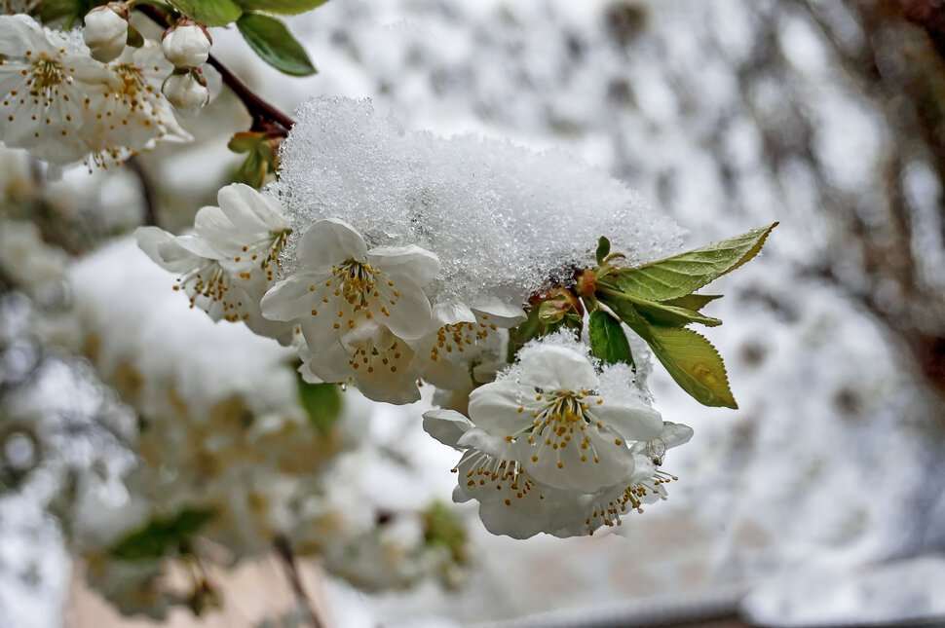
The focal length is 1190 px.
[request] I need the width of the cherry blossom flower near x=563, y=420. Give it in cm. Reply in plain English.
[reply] The width across the cherry blossom flower near x=563, y=420 works out to 2.9 cm.
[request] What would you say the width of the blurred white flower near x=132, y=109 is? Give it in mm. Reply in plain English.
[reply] The real-world width of the blurred white flower near x=132, y=109 is close to 30 mm.
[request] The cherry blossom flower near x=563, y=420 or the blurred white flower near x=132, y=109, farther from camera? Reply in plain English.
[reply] Between the cherry blossom flower near x=563, y=420 and the blurred white flower near x=132, y=109, the greater distance from the camera belongs to the blurred white flower.
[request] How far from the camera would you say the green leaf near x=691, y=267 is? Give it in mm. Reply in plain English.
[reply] The range from the camera to the green leaf near x=691, y=267 is 221 mm.
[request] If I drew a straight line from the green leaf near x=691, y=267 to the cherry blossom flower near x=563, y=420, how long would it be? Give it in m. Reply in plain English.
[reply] The distance separating the green leaf near x=691, y=267 and the cherry blossom flower near x=563, y=420 is roughly 0.037 m.
